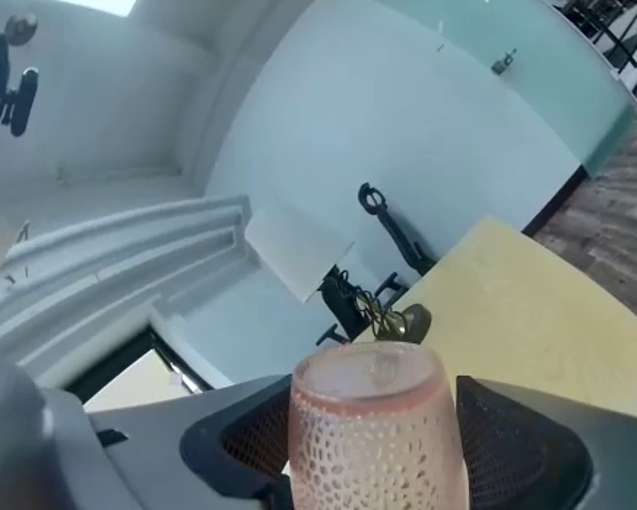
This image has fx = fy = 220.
deeper object, the spot at pixel x=441, y=333 vs the spot at pixel x=427, y=187: the spot at pixel x=427, y=187
which farther the spot at pixel x=368, y=151 vs the spot at pixel x=501, y=298: the spot at pixel x=368, y=151
excess range of the spot at pixel x=427, y=162 relative to the spot at pixel x=555, y=374: 119 centimeters
the spot at pixel x=237, y=263 to the spot at pixel x=427, y=187 dist: 172 centimeters
sensor-to-spot at pixel x=237, y=263 distance: 206 centimeters
distance between the spot at pixel x=555, y=374 and the spot at pixel x=368, y=151: 158 centimeters
